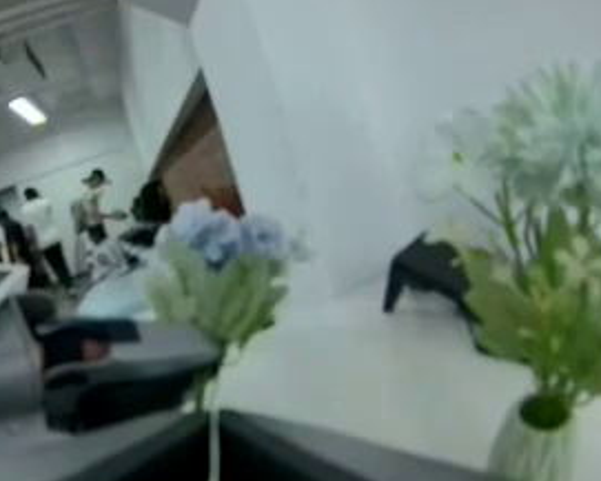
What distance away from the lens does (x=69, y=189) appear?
14.628ft

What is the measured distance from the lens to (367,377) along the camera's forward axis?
403 millimetres

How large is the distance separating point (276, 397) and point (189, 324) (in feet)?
0.812

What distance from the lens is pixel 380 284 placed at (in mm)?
639

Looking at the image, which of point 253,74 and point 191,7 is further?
point 191,7

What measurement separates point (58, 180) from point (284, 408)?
563.4 cm

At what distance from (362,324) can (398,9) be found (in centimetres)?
50.4

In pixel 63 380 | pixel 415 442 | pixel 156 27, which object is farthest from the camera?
pixel 156 27

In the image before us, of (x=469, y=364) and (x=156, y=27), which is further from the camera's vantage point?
(x=156, y=27)

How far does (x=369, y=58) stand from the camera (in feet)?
1.951

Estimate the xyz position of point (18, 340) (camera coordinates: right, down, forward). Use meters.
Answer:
(-0.119, 0.044, 0.107)

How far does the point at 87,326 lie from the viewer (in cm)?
14.7

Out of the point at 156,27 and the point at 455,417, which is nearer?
the point at 455,417

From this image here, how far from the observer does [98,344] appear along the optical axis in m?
0.145

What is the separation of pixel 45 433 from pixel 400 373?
1.264ft

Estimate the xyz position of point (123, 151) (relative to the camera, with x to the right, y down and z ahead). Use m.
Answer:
(-2.840, -1.506, 4.847)

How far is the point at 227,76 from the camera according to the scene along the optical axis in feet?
2.341

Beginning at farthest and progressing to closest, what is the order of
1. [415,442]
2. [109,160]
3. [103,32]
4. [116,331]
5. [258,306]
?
[109,160] → [103,32] → [415,442] → [258,306] → [116,331]

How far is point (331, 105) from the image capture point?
1.928ft

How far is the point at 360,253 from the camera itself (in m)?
0.648

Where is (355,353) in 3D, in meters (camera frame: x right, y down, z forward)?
(0.080, 0.154, 0.458)

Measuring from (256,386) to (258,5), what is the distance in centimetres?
60.8

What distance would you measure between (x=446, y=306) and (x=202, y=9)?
80.8 cm
